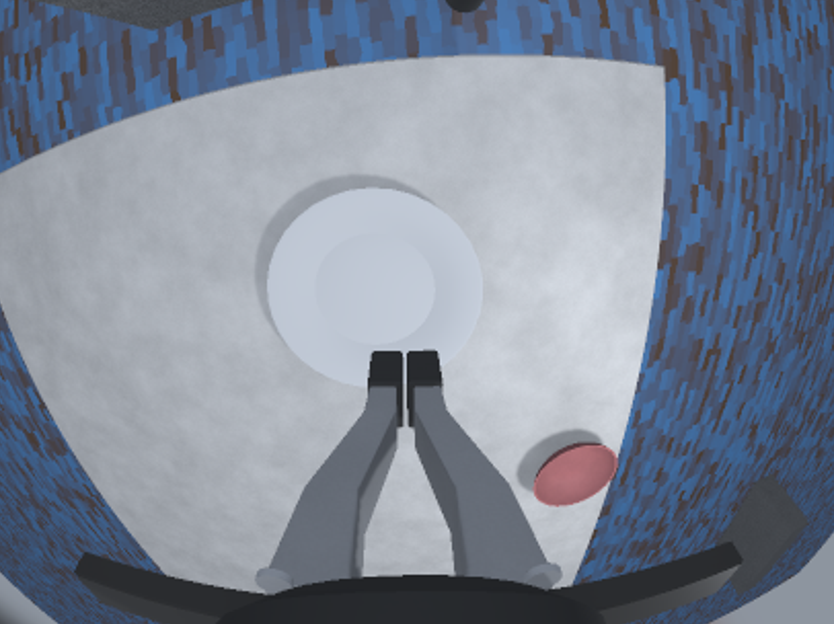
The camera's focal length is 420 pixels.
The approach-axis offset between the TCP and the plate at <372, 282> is 9.9 inches.
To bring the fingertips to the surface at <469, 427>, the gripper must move 2.9 inches right, 9.6 inches down and 10.3 inches forward.
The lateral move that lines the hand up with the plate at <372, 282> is 1.1 inches left.
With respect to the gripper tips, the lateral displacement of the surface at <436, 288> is 1.2 inches right.
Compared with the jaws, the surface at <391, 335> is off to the left.
